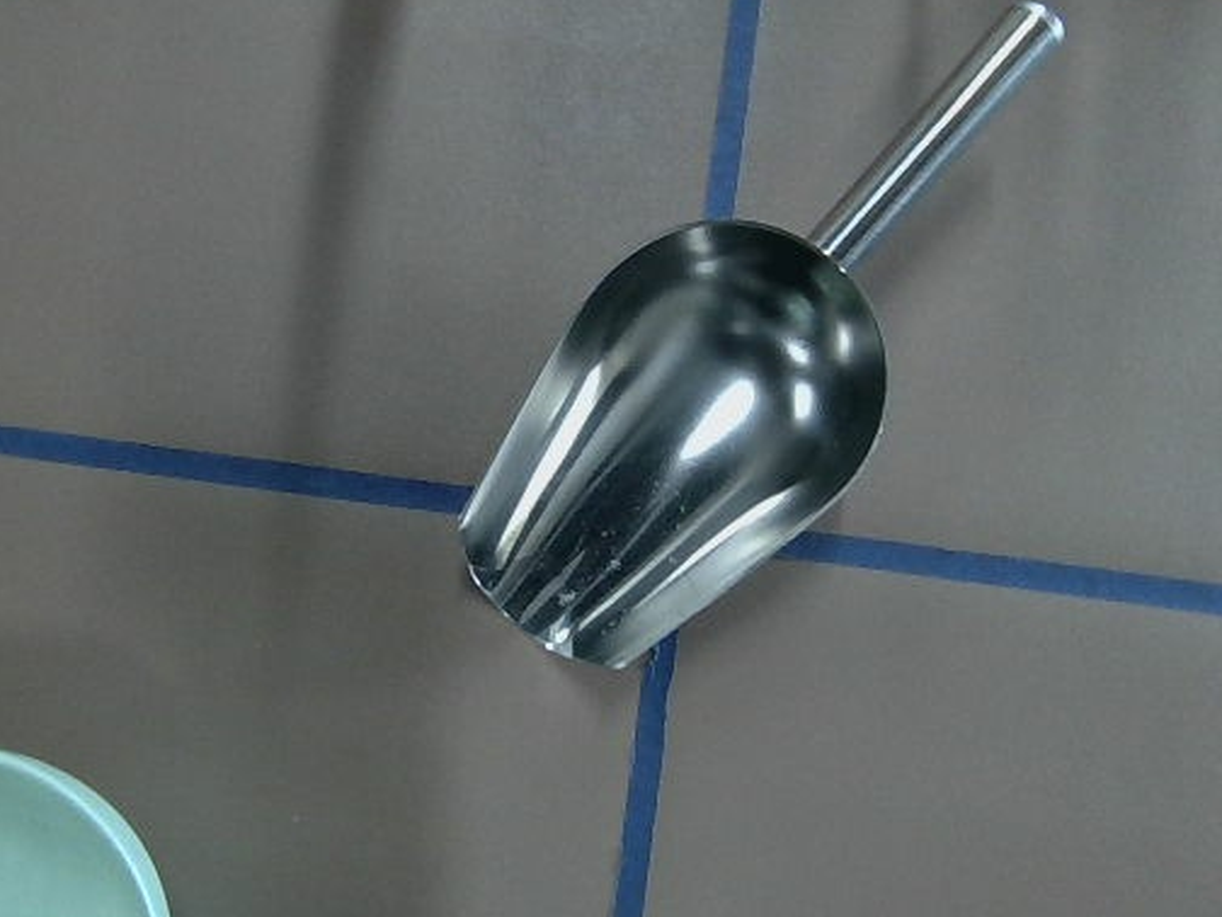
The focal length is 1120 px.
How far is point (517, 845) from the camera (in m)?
0.369
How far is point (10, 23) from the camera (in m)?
0.389
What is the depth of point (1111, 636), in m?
0.369
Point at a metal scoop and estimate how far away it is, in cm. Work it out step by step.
Location: (704, 408)
Edges: (692, 226), (880, 415)
Size in pixels = sqrt((880 - 692)^2 + (415 - 226)^2) = 267 px
Physical size ≈ 8.0 cm
Distance from the camera = focal length * physical size / size in pixels = 1120 * 8.0 / 267 = 33.6 cm
